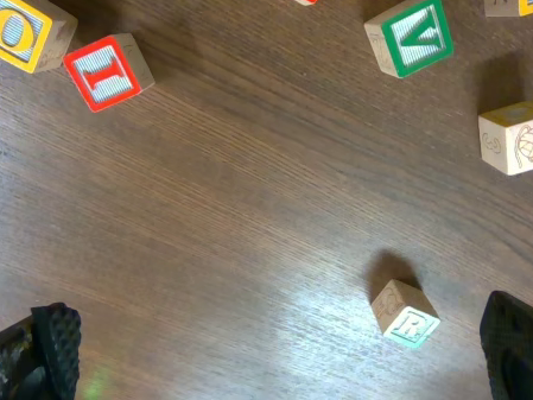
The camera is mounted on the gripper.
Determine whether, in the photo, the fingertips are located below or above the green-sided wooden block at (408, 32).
The fingertips appear below the green-sided wooden block at (408, 32) in the photo.
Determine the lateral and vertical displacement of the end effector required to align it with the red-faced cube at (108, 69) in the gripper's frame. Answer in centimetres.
The gripper should go 7.9 centimetres left and 4.1 centimetres up.
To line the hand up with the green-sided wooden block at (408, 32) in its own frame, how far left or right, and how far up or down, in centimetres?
You'd move 6.9 centimetres right and 5.7 centimetres up.
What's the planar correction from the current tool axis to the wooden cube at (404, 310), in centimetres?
The alignment correction needed for the wooden cube at (404, 310) in the tool frame is 9.1 centimetres right and 11.5 centimetres down.
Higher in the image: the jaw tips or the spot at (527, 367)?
In the image, the jaw tips appear higher than the spot at (527, 367).
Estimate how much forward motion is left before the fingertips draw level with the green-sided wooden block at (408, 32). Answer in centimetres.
Something like 13.2 centimetres.
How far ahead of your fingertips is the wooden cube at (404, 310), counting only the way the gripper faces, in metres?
0.124 metres in the pointing direction.
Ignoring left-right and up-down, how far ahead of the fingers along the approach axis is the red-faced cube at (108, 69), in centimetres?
12.6 centimetres from the fingertips.
